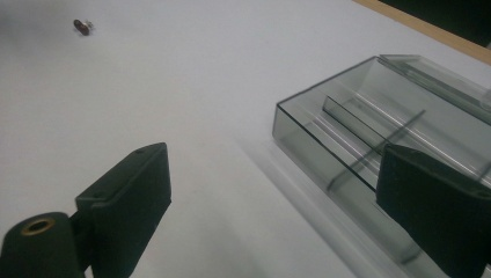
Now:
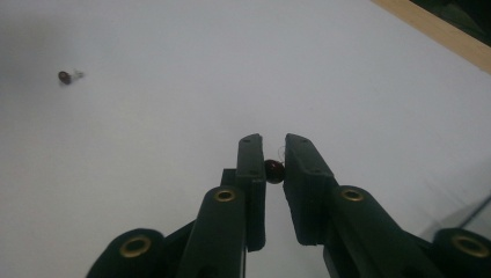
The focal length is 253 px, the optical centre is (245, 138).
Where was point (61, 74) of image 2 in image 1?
[76, 22]
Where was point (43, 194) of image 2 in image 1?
[68, 86]
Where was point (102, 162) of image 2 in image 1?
[110, 70]
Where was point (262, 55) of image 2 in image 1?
[230, 14]
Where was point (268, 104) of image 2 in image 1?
[234, 39]
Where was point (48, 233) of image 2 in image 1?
[74, 104]
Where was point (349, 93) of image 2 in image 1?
[295, 33]
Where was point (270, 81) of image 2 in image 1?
[236, 27]
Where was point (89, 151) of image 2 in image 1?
[100, 64]
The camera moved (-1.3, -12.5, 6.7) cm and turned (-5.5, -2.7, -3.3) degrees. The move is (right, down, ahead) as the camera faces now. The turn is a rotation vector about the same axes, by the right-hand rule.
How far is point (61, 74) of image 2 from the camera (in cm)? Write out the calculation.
Match in image 1: (76, 22)
Lens distortion: small
With the camera's turn undone = (76, 22) rotated by (5.5, 2.7, 3.3) degrees = (92, -14)
Disparity in y = -14 − 74 = -88 px
Pixels from centre = -14 − 138 = -152 px
Depth = (focal length × move down − pixels from centre × move ahead) / disparity = (253 × (-12.5) − (-152) × 6.7) / (-88) = (-3162.5 − (-1018.4)) / (-88) = -2144.1 / (-88) = 24.4 cm
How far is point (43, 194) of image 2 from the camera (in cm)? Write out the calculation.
Match in image 1: (68, 86)
Lens distortion: small
With the camera's turn undone = (68, 86) rotated by (5.5, 2.7, 3.3) degrees = (85, 52)
Disparity in y = 52 − 194 = -142 px
Pixels from centre = 52 − 138 = -86 px
Depth = (focal length × move down − pixels from centre × move ahead) / disparity = (253 × (-12.5) − (-86) × 6.7) / (-142) = (-3162.5 − (-576.2)) / (-142) = -2586.3 / (-142) = 18.2 cm
